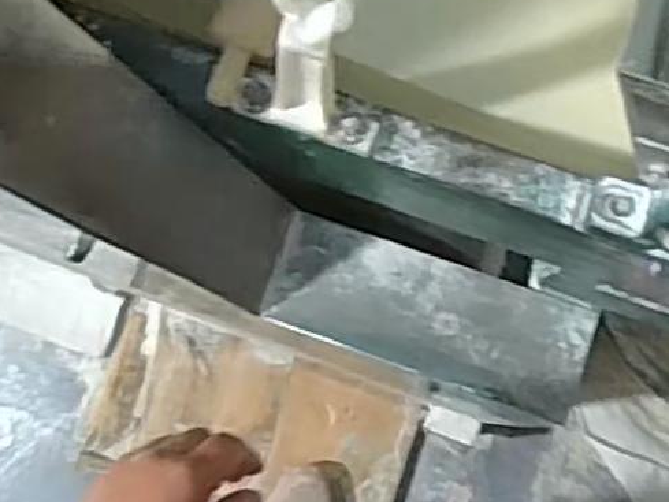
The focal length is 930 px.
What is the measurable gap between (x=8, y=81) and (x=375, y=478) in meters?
0.88

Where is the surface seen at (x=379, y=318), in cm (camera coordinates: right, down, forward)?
(3.7, 5.4, 76.7)

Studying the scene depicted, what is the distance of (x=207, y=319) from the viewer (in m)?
1.28

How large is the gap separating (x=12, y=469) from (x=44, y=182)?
89.2 centimetres

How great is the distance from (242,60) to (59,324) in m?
0.84

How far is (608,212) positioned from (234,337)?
2.624 ft

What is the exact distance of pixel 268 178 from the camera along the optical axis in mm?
734

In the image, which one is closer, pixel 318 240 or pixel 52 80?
pixel 52 80

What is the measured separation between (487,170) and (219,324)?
0.77 metres

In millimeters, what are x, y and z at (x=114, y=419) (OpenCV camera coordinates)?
(-303, 230, 1289)

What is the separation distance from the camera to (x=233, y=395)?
1.28 metres

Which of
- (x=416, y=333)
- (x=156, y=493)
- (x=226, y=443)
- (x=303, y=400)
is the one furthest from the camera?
(x=303, y=400)

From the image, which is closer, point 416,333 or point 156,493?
point 156,493

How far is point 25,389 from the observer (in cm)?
131.0

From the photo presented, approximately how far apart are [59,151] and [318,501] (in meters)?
0.78

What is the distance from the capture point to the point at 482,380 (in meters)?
0.77

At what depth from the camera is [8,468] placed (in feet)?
4.28

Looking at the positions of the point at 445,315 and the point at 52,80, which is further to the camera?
the point at 445,315

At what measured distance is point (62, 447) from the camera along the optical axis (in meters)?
1.32

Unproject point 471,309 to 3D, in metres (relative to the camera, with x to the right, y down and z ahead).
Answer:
(0.113, 0.048, 0.769)

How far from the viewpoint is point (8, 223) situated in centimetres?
126.9

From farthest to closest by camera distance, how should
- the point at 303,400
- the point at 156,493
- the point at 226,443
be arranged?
the point at 303,400 → the point at 226,443 → the point at 156,493

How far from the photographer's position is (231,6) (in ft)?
1.87
